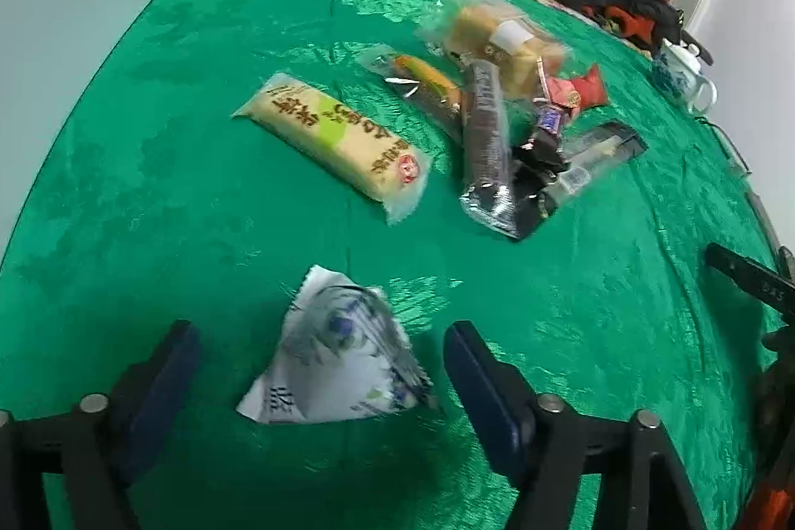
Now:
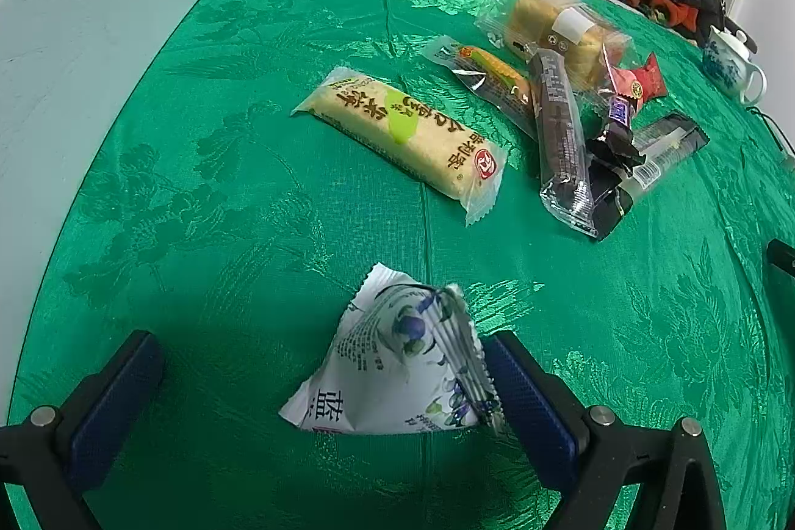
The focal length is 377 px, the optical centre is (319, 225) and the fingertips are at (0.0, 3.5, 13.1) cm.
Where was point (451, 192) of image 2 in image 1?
[375, 194]
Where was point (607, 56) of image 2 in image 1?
[544, 67]
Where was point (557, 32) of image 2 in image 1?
[494, 43]
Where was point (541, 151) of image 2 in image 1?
[466, 157]
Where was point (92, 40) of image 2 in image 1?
[49, 42]
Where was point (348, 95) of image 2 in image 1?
[283, 102]
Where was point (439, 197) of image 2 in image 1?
[363, 199]
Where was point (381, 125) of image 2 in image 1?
[311, 131]
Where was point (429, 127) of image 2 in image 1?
[357, 133]
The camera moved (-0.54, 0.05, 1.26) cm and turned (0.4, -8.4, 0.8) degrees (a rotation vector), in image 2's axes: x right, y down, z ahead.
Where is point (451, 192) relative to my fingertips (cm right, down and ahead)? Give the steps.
Same point in image 1: (375, 194)
Lens distortion: too large to triangulate
Depth ≈ 13.8 cm
Right of the camera ≈ 5.1 cm
Down from the camera ≈ -1.3 cm
From the fingertips = (right, down, depth) - fingertips = (5.1, -1.3, 13.8) - (0.0, 3.5, 13.1) = (5.1, -4.8, 0.7) cm
Between the fingers? no
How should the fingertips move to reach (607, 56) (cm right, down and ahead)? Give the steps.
Same point in image 1: (544, 67)
Lens distortion: too large to triangulate
Depth ≈ 17.3 cm
Right of the camera ≈ 18.9 cm
Down from the camera ≈ -11.1 cm
From the fingertips = (right, down, depth) - fingertips = (18.9, -11.1, 17.3) - (0.0, 3.5, 13.1) = (18.9, -14.6, 4.2) cm
Between the fingers? no
